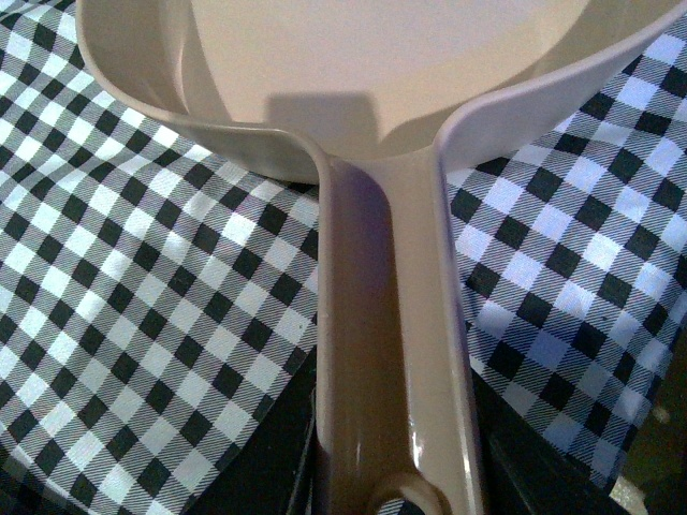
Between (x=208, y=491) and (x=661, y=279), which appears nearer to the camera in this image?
(x=208, y=491)

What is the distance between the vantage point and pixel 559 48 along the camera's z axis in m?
0.155

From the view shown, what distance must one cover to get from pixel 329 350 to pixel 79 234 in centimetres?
15.9

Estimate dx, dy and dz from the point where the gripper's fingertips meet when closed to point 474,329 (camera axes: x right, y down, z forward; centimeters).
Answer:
(3.8, 0.2, 5.0)

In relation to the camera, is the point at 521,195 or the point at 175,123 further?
the point at 521,195

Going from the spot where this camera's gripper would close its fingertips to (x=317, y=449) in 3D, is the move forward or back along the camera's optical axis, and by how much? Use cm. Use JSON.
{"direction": "back", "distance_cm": 2.8}

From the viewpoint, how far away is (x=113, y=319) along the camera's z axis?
177 millimetres

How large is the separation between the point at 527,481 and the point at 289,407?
0.133 ft

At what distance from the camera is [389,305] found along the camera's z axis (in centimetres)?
9.6

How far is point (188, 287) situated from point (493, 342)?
0.119 m

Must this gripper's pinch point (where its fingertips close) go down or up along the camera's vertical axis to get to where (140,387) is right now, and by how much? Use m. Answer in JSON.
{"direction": "down", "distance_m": 0.028}

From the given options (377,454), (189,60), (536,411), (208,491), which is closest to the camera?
(208,491)

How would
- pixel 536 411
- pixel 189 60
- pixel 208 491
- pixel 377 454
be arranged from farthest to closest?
pixel 189 60 > pixel 536 411 > pixel 377 454 > pixel 208 491

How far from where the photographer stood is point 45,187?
7.83 inches

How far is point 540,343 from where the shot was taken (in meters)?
0.148

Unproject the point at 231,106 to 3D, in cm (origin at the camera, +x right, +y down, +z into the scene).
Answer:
(-4.6, -6.4, 17.6)

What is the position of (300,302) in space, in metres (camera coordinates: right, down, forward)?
(-0.016, 0.015, 0.162)

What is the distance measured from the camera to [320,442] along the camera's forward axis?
7.4 cm

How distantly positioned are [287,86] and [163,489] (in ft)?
0.539

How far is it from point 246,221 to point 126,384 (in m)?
0.081

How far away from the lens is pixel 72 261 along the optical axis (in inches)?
7.34

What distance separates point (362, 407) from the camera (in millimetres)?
84

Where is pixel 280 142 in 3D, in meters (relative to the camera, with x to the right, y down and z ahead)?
(-0.015, -0.029, 0.103)

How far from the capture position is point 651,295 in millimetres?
150

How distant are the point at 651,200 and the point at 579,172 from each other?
0.089 feet

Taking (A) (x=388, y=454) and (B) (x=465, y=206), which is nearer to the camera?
(A) (x=388, y=454)

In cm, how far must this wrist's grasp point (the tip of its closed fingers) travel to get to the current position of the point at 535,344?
7.5
